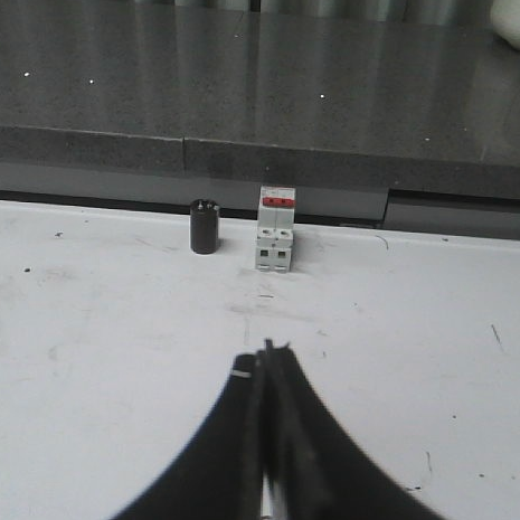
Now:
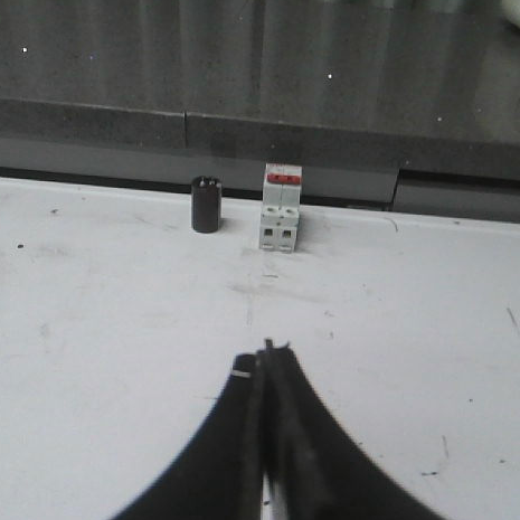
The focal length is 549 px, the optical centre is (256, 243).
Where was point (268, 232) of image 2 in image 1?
[264, 252]
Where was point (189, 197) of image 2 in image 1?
[188, 218]
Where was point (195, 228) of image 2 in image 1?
[194, 249]
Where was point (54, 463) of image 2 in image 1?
[64, 483]
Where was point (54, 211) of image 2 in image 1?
[58, 235]
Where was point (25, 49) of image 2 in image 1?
[27, 74]
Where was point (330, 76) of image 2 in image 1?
[322, 96]
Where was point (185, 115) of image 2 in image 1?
[183, 140]
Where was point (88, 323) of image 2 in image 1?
[94, 346]
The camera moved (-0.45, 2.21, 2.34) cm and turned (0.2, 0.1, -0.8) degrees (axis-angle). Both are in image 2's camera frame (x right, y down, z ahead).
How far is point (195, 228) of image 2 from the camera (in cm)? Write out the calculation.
Match in image 1: (194, 249)
Lens distortion: small
Without the rotation = (194, 249) rotated by (-0.2, -0.1, 0.8) degrees = (193, 250)
Disparity in y = 250 − 228 = 22 px
Pixels from centre = 250 − 243 = 7 px
Depth = (focal length × move down − pixels from centre × move ahead) / disparity = (549 × 2.21 − 7 × 2.34) / 22 = (1213.29 − 16.38) / 22 = 1196.91 / 22 = 54.4 cm
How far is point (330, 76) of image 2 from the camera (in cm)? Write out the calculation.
Match in image 1: (322, 96)
Lens distortion: small
Without the rotation = (322, 96) rotated by (-0.2, -0.1, 0.8) degrees = (323, 99)
Disparity in y = 99 − 76 = 23 px
Pixels from centre = 99 − 243 = -144 px
Depth = (focal length × move down − pixels from centre × move ahead) / disparity = (549 × 2.21 − (-144) × 2.34) / 23 = (1213.29 − (-336.96)) / 23 = 1550.25 / 23 = 67.4 cm
